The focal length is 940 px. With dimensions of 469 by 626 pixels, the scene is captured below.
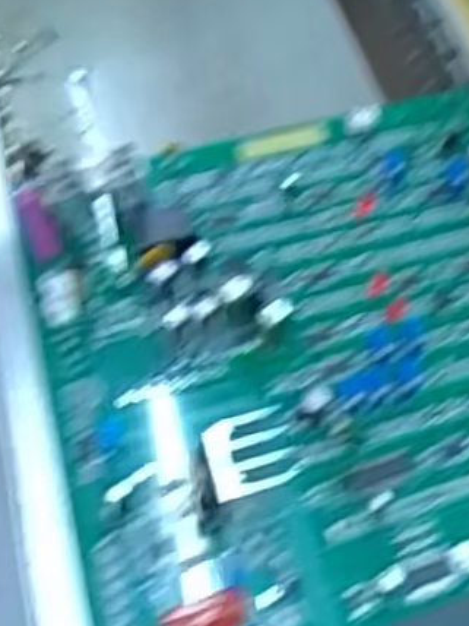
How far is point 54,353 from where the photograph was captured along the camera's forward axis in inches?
12.69

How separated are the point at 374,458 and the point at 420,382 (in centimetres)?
2.9

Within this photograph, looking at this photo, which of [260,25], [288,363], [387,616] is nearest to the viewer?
[387,616]

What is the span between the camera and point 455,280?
1.108 feet

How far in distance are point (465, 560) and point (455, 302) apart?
8.7 cm

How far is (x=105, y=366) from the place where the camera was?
1.059 ft

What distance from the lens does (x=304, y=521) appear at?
0.983 feet

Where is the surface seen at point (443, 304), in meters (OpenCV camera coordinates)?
(0.074, -0.003, 0.331)

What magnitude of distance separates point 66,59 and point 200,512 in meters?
0.32

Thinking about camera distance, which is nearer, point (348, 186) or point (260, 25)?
point (348, 186)

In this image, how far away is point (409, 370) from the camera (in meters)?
0.32

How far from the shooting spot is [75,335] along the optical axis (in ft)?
1.07

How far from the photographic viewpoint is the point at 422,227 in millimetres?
348

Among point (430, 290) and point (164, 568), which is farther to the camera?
point (430, 290)

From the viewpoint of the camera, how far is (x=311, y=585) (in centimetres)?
29.2

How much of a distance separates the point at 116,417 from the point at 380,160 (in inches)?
5.46

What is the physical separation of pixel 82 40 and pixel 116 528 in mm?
327

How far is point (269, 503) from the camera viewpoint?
0.30m

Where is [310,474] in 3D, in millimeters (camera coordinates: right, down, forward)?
(24, 49, 305)

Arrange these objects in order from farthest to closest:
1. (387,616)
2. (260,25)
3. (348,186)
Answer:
(260,25)
(348,186)
(387,616)

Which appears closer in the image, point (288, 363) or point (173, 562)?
point (173, 562)

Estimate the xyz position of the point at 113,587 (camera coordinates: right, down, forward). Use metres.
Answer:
(-0.033, 0.076, 0.293)

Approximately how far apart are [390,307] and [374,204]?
4.4 cm
